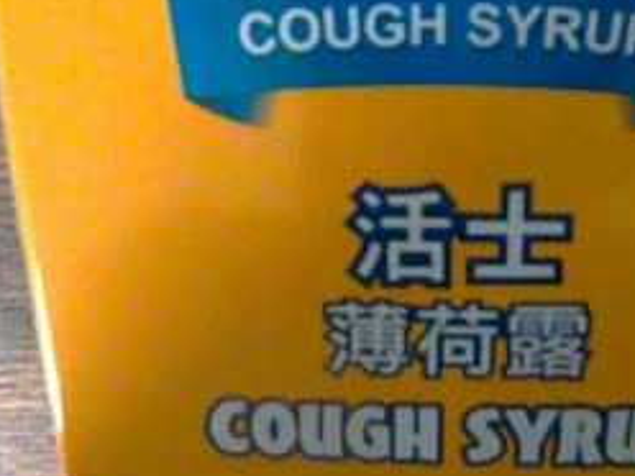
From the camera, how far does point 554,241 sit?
0.050 m

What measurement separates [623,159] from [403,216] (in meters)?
0.014

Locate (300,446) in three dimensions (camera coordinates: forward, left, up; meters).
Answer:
(0.057, 0.001, -0.014)

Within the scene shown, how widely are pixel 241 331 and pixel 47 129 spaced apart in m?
0.017

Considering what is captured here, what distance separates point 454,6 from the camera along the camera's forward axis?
0.148 ft

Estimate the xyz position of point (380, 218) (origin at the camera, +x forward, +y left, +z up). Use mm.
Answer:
(51, -4, 1)

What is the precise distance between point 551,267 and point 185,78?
0.025m

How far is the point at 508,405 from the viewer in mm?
54

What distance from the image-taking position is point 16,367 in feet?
0.362

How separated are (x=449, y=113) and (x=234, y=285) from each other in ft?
0.057

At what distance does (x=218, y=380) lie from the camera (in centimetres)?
5.6

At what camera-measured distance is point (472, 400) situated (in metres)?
0.054

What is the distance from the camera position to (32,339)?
10.8 cm

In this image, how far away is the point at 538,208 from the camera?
0.160 ft

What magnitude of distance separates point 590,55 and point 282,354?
27 millimetres

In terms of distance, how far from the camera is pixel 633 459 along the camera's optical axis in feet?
0.179

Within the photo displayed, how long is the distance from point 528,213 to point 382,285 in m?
0.010

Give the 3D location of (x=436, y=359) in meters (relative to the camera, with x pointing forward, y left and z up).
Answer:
(0.054, -0.008, -0.008)
